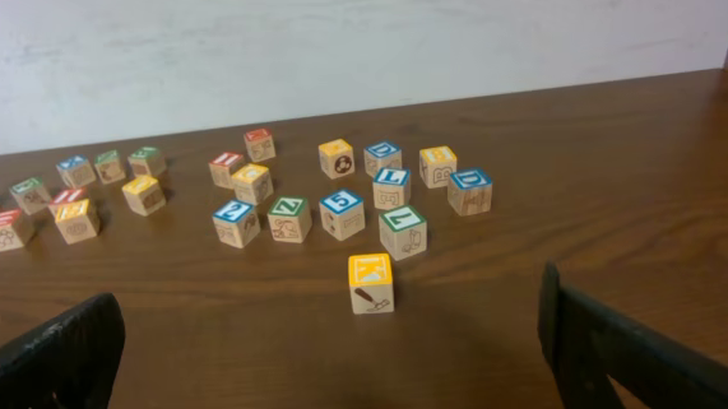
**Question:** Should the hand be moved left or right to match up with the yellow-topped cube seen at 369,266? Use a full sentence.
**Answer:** To grasp the yellow-topped cube seen at 369,266, the jaws have to slide right.

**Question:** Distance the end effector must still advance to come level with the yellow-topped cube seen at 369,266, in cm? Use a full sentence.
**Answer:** Along where the gripper points, the separation between its tips and the yellow-topped cube seen at 369,266 is 17.3 centimetres.

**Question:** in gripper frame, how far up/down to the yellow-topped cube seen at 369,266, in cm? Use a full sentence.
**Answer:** For the arm to point straight at the yellow-topped cube seen at 369,266, its up/down shift in the gripper's own frame is 11.1 centimetres down.

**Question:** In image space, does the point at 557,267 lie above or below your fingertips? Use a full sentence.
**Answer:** The point at 557,267 appears above the fingertips in the photo.

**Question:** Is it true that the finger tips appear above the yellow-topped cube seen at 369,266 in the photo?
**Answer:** No.

